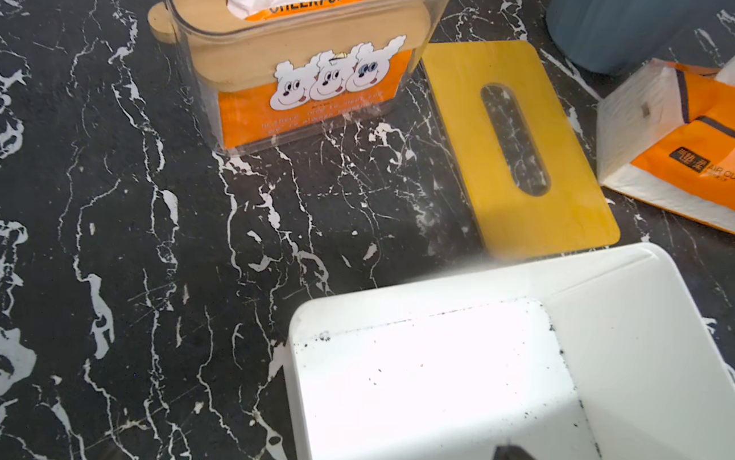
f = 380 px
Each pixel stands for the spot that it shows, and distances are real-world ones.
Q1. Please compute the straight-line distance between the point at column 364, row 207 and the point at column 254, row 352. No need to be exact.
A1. Roughly 129 mm

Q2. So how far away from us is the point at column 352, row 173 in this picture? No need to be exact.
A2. Roughly 304 mm

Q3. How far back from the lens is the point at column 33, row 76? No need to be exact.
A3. Roughly 260 mm

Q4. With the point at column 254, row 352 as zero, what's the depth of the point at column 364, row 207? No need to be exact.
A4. Roughly 63 mm

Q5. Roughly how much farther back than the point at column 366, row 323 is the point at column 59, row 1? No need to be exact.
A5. Roughly 46 mm

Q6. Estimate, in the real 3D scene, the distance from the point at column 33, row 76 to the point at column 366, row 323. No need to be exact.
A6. Roughly 301 mm

